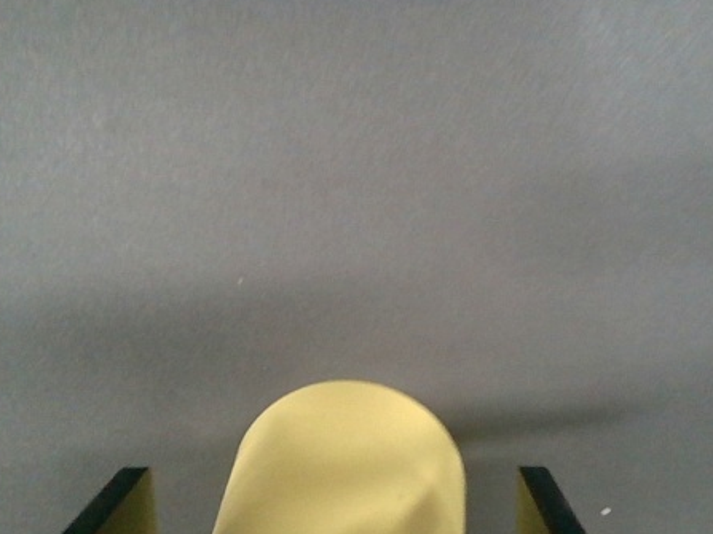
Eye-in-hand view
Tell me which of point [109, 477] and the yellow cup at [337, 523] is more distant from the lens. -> Point [109, 477], I'd say.
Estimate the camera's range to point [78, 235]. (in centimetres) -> 19.2 centimetres or so.
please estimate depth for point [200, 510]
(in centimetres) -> Maybe 20.7 centimetres.
